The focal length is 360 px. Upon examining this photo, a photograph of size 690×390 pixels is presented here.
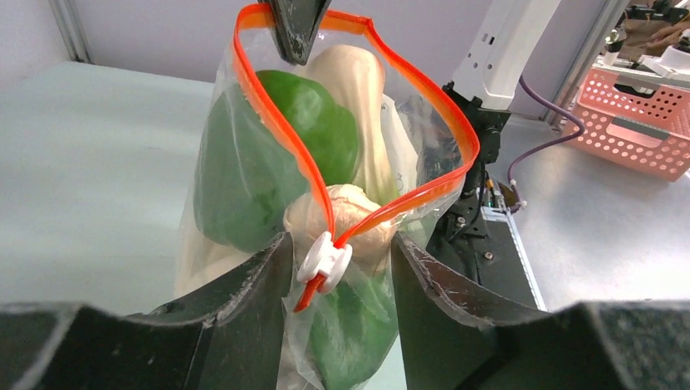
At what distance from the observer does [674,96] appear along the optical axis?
2.479 ft

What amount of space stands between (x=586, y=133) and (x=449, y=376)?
730 millimetres

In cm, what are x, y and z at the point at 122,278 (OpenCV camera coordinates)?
(-22.4, 8.4, 35.7)

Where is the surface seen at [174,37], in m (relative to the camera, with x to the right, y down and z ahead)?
(-0.354, -0.328, 0.738)

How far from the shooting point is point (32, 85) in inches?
24.67

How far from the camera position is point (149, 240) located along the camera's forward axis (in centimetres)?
39.7

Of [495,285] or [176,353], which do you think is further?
[495,285]

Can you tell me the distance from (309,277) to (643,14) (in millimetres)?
1373

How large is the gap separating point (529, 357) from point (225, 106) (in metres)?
0.159

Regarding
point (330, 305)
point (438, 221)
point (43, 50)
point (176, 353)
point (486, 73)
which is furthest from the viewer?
point (43, 50)

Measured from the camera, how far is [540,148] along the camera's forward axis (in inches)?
24.05

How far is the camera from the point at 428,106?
225mm

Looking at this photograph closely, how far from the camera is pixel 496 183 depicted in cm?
55.6

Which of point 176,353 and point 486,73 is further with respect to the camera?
point 486,73

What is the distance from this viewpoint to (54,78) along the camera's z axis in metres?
0.657

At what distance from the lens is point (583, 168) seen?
62.2cm

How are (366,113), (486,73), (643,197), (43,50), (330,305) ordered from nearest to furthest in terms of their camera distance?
(330,305) < (366,113) < (486,73) < (643,197) < (43,50)

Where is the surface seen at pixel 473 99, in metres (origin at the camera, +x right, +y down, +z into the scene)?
(0.148, -0.110, 0.410)

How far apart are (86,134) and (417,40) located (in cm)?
59.4

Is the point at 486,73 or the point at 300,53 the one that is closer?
the point at 300,53

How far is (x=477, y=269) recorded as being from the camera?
41.6cm

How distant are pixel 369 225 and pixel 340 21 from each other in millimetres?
162

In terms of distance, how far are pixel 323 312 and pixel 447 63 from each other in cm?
69.1
